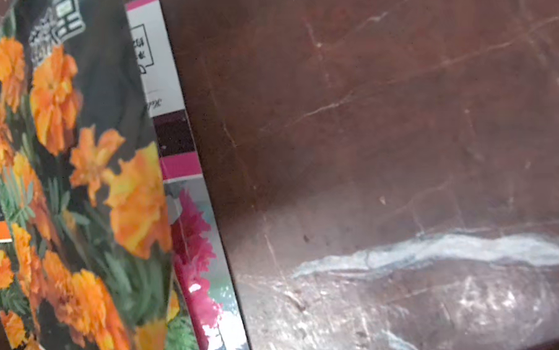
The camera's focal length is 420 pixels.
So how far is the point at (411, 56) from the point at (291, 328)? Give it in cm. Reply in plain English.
Going straight from the point at (411, 56) to the point at (291, 328) covers 11.0 cm.
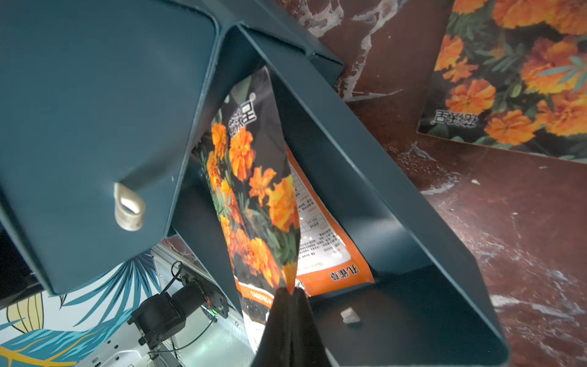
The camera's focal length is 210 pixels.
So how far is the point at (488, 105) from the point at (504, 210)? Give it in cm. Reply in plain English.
Going straight from the point at (488, 105) to the point at (504, 210) covers 8.3 cm.
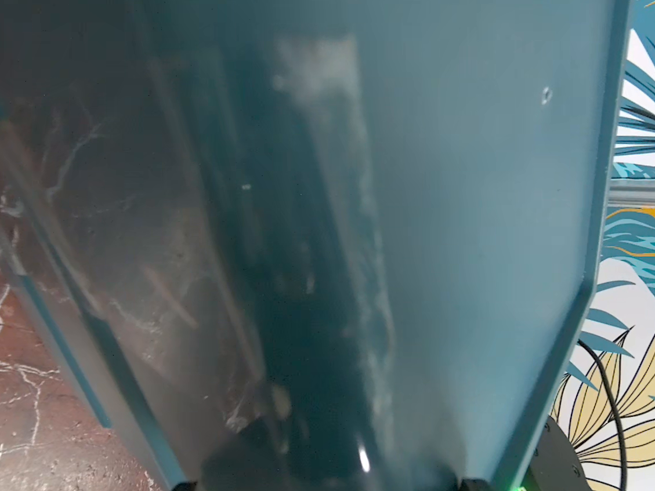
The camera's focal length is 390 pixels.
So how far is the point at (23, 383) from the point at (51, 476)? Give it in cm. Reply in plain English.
Going straight from the point at (23, 383) to the point at (51, 476) covers 5.9 cm.
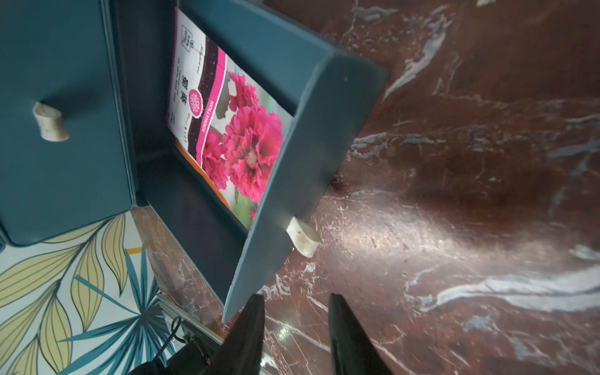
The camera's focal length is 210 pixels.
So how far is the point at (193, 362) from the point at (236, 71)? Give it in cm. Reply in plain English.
Going straight from the point at (193, 362) to the point at (236, 71) covers 51.0 cm.
